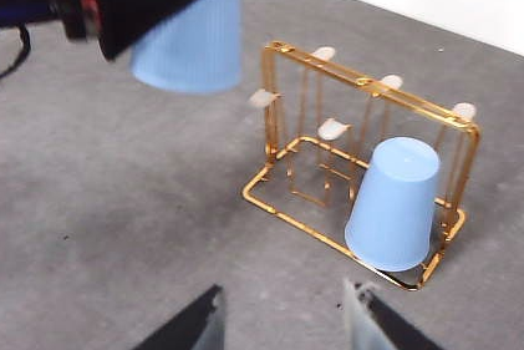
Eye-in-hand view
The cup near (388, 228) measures 2.7 inches across.
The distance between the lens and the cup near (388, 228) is 19.3 inches.
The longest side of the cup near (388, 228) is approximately 4.9 inches.
